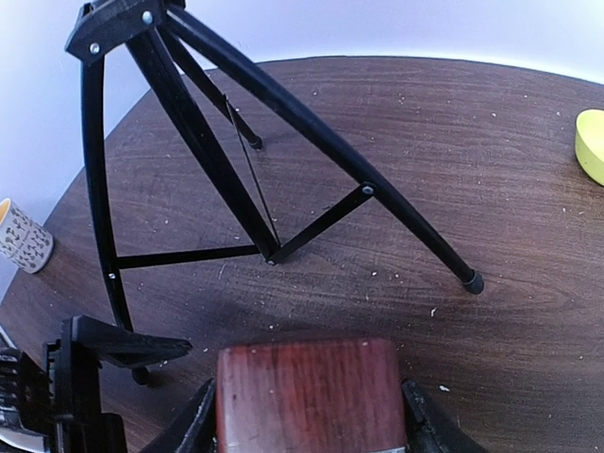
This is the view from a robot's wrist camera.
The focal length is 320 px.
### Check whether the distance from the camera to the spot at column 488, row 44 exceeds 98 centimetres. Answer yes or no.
no

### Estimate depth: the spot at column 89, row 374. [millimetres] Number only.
165

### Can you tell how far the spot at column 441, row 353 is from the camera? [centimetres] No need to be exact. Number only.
24

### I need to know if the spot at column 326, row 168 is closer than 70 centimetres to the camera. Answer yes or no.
yes

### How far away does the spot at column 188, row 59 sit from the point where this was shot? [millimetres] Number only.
211

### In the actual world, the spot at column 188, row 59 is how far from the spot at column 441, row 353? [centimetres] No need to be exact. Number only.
31

